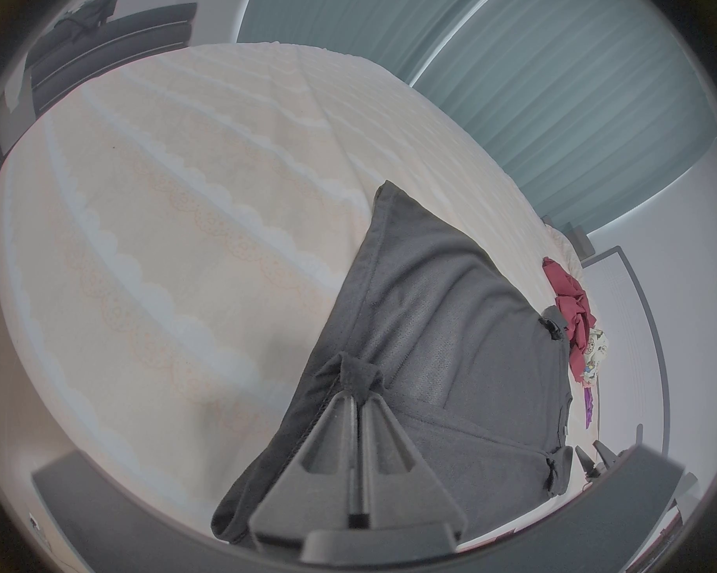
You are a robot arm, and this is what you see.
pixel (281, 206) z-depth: 5.5 inches.
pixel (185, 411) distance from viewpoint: 2.7 inches.
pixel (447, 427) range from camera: 4.7 inches.
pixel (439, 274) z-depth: 7.2 inches.
